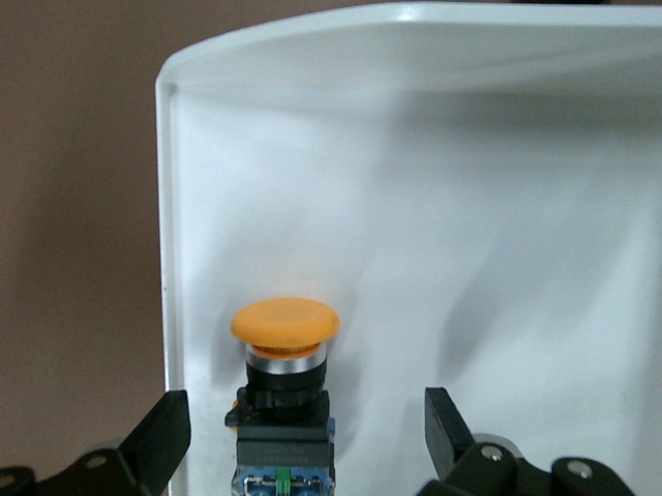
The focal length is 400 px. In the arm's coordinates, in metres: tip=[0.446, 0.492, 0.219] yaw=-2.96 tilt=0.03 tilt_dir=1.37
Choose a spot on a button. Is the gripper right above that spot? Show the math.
Button: pixel (284, 389)
Going straight down, the gripper lands at: (307, 391)
Offset right in the image ~ -0.010 m
Offset up in the image ~ 0.003 m
Image right, in the arm's axes = (cos(yaw), sin(yaw)) = (cos(-2.96), sin(-2.96)) = (-0.984, -0.181)
Image up, in the arm's axes = (-sin(yaw), cos(yaw)) = (0.181, -0.984)
Move = offset right * image right + offset up * image up = -0.010 * (-0.984, -0.181) + 0.003 * (0.181, -0.984) = (0.010, -0.001) m
Target = tip + move = (0.446, 0.492) + (0.010, -0.001) = (0.456, 0.491) m
Length of the move = sqrt(0.010**2 + (-0.001)**2) = 0.010 m
Lined up (within 0.02 m)? 0.010 < 0.02, so yes
